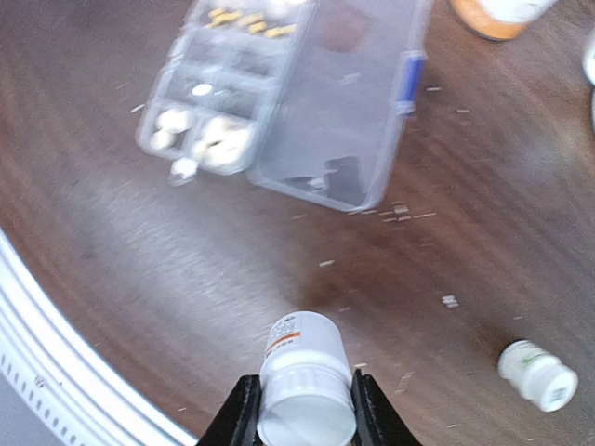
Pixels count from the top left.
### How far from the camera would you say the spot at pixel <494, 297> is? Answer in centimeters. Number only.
16.5

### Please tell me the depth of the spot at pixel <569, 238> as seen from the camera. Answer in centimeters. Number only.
16.2

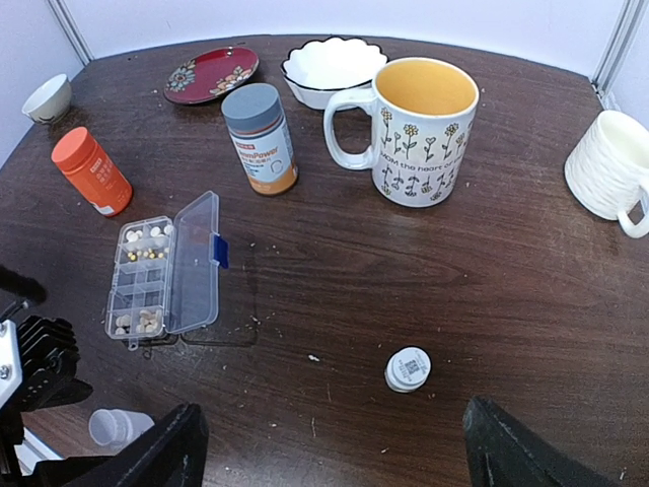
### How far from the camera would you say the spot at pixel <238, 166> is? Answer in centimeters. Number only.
38.3

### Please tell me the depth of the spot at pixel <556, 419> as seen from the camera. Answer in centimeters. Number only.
21.8

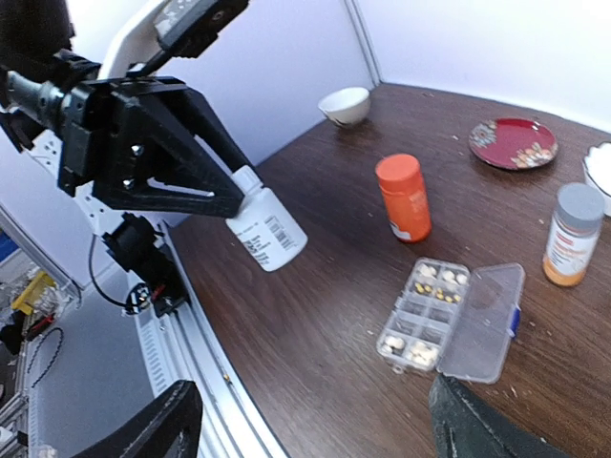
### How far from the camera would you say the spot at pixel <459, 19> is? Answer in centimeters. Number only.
54.8

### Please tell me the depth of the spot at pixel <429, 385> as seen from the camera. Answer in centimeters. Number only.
28.0

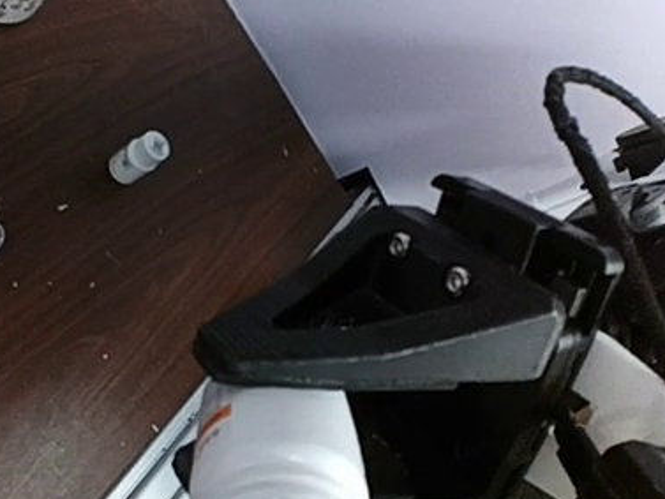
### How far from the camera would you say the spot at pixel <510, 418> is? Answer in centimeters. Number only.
14.5

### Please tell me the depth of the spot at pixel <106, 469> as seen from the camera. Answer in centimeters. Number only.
38.2

